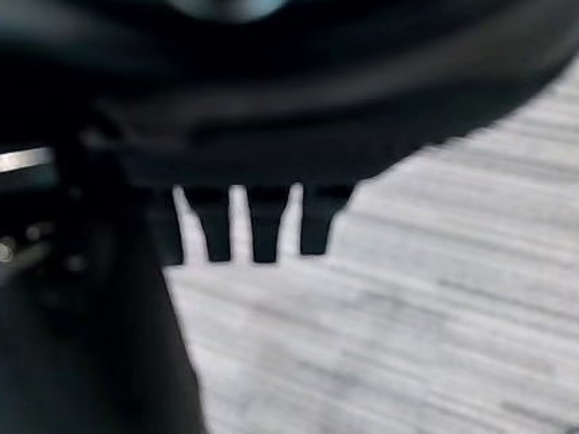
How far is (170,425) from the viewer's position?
80 millimetres

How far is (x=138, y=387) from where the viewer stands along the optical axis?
0.072 metres

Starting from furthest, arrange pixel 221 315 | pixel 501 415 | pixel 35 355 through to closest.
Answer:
1. pixel 221 315
2. pixel 501 415
3. pixel 35 355

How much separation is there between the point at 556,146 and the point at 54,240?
782 mm

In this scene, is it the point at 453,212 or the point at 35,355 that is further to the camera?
the point at 453,212

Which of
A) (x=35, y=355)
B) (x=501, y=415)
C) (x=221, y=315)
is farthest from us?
(x=221, y=315)

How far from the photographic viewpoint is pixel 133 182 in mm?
71

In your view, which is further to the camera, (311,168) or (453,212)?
(453,212)

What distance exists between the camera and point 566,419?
52.8cm

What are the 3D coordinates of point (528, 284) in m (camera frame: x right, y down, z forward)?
(0.343, 0.100, 0.603)

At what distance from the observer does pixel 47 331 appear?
0.060 m

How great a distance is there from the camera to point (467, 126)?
0.071 m

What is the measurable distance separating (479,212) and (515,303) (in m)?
0.147

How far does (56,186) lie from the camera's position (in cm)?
6.2

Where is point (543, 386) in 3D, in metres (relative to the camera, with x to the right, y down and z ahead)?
(0.339, 0.228, 0.547)

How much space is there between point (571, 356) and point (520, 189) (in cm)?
25.5

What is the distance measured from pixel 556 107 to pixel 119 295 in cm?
81.7

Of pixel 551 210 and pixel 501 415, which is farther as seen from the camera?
pixel 551 210

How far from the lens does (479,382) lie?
1.825 ft

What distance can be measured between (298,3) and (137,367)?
6.4cm

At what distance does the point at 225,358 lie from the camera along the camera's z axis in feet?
2.011

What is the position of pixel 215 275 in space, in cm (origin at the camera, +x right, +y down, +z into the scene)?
(-12.7, 10.0, 67.5)
